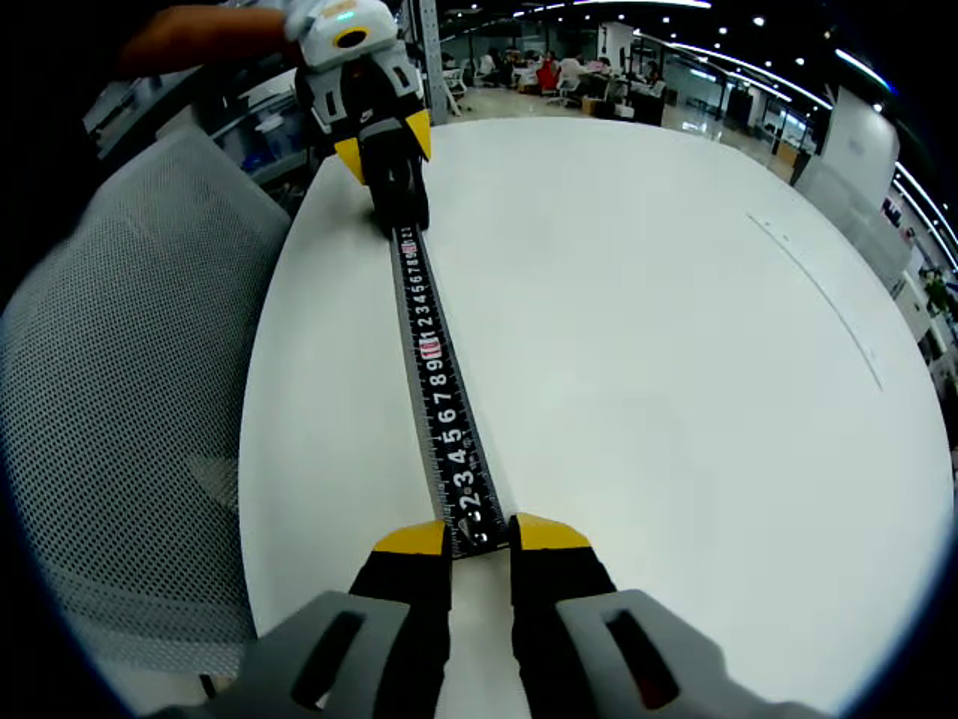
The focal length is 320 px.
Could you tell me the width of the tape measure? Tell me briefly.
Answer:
Best guess: 27 millimeters.
